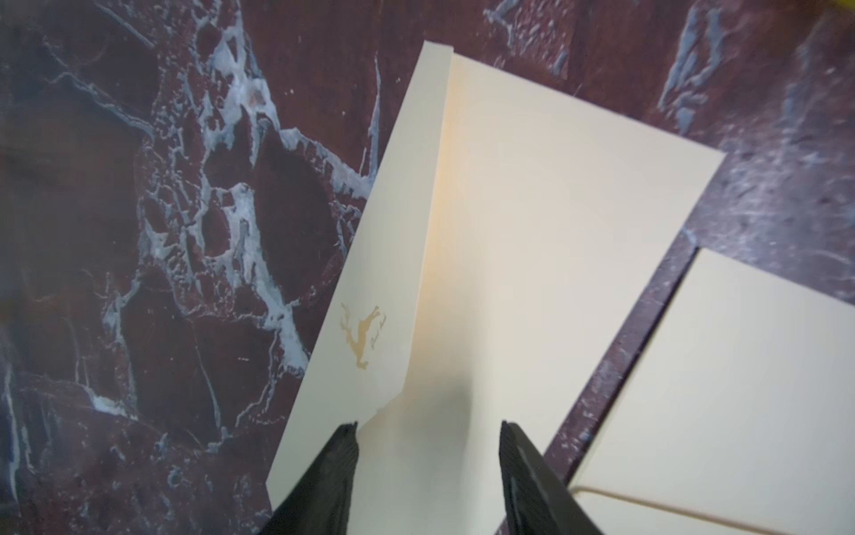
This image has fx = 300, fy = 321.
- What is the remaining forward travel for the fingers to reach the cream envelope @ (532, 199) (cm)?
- Approx. 4.9 cm.
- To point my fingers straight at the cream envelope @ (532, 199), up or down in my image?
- I'd say up.
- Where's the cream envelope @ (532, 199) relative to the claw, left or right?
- Right, I think.
